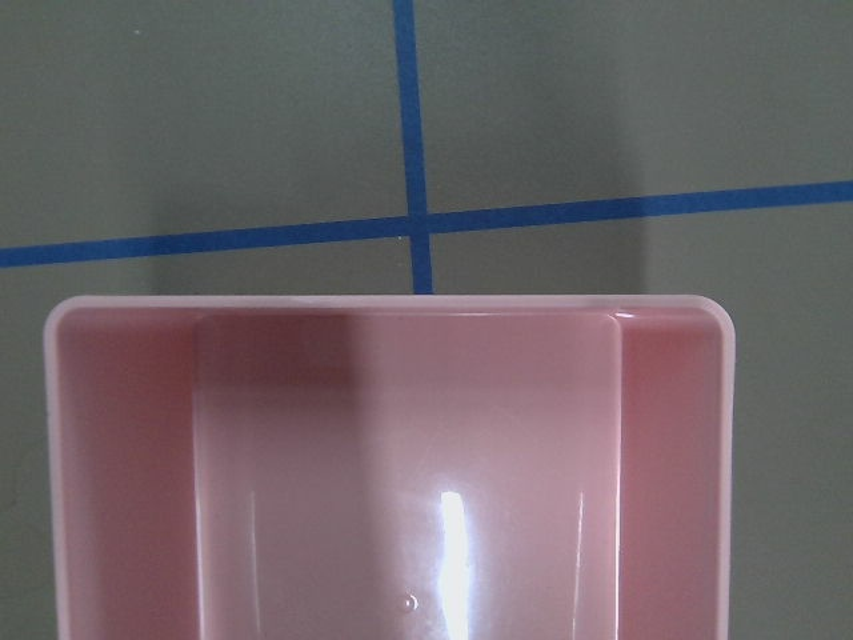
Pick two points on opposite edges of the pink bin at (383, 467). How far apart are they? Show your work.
Real span ≈ 24.5 cm
Opposite edges: (51, 468), (729, 468)
Span in pixels = 729 - 51 = 678 px
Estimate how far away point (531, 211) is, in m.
0.315
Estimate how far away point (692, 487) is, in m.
0.241
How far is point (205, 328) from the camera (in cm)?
32.0
